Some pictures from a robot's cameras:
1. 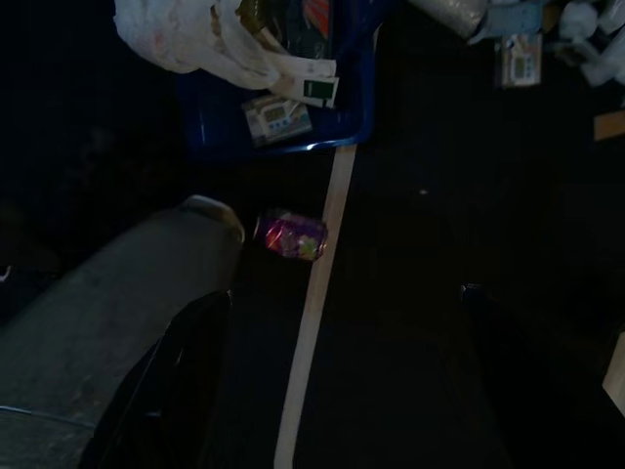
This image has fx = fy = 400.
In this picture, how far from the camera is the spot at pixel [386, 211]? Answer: 61.8 cm.
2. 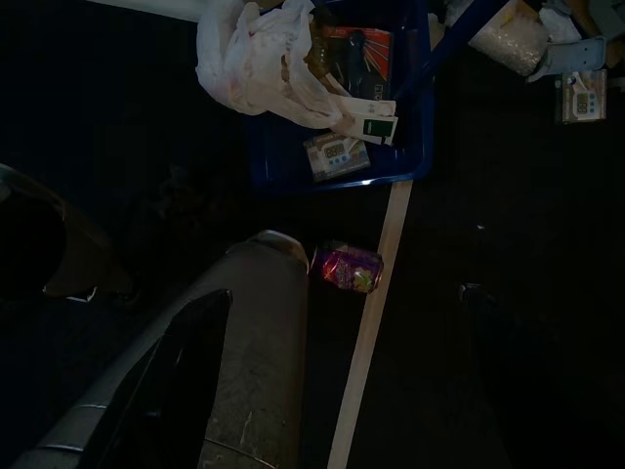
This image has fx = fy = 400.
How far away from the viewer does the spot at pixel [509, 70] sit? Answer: 60.0 cm.
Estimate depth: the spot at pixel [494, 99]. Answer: 60.4 cm.
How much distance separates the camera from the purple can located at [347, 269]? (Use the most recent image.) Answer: 57.9 cm.
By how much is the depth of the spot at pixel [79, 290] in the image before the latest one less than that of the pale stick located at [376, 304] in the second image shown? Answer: 49.9 cm.
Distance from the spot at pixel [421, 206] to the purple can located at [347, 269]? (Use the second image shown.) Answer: 16.0 cm.
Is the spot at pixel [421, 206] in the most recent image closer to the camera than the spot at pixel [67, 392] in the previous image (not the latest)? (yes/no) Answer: No.
